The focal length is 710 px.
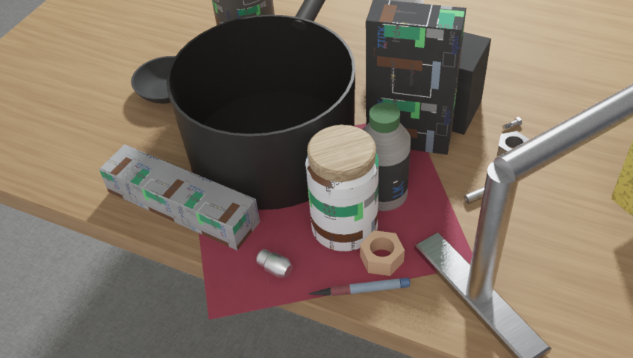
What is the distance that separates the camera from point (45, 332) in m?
1.747

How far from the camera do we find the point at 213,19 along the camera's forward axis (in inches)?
40.21

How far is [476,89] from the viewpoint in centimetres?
81.9

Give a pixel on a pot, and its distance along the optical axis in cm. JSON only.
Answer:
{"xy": [261, 97], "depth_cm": 89.4}

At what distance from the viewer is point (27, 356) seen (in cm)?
170.5

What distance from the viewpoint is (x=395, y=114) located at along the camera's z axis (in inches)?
27.29

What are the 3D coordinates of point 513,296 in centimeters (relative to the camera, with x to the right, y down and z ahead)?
(19.0, 11.3, 68.6)

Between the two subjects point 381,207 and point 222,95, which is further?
point 222,95

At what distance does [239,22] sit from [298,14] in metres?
0.069

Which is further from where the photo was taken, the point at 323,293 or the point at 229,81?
the point at 229,81

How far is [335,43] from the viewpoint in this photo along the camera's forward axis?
79.6 centimetres

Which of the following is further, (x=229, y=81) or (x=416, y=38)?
(x=229, y=81)

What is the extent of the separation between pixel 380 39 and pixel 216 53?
0.701 feet

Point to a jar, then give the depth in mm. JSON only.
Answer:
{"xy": [342, 186], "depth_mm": 654}

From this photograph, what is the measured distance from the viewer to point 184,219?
29.63 inches

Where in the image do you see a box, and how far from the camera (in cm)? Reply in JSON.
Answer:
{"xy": [415, 67], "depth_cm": 73.4}

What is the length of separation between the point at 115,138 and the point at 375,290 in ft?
1.251

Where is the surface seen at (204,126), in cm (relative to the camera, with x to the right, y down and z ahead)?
(-11.0, -5.2, 70.1)

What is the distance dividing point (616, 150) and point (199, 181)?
468 mm

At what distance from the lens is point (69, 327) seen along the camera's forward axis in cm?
175.3
